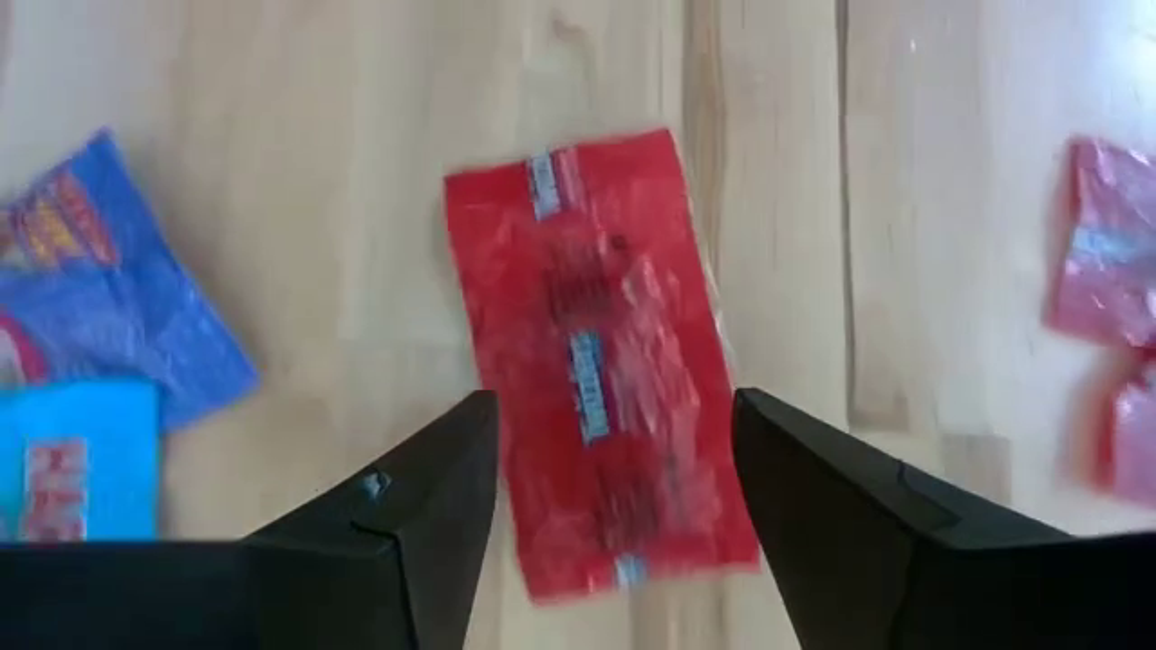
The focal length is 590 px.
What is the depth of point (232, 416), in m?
0.144
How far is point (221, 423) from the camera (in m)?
0.143
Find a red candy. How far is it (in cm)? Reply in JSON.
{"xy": [596, 362], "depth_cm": 14.5}
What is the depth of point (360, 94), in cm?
15.4
